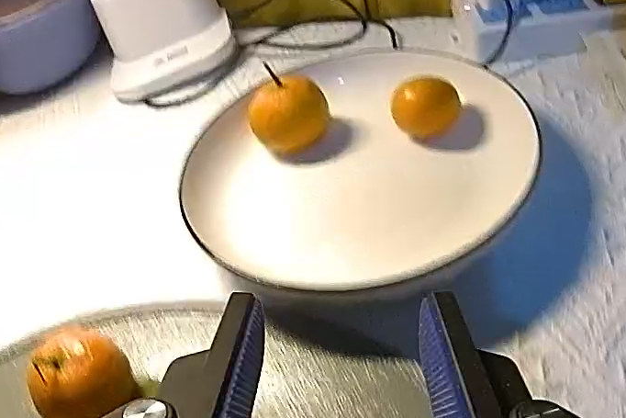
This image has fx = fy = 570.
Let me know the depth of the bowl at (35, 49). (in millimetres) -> It's roughly 395 mm from the lens.
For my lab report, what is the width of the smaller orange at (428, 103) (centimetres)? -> I'd say 3.5 cm.
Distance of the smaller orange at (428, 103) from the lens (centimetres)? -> I'd say 28.6 cm.
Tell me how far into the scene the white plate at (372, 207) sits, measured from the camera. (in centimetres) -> I'd say 27.2 cm.
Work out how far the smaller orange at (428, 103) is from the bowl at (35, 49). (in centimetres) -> Best guess: 31.2 cm.
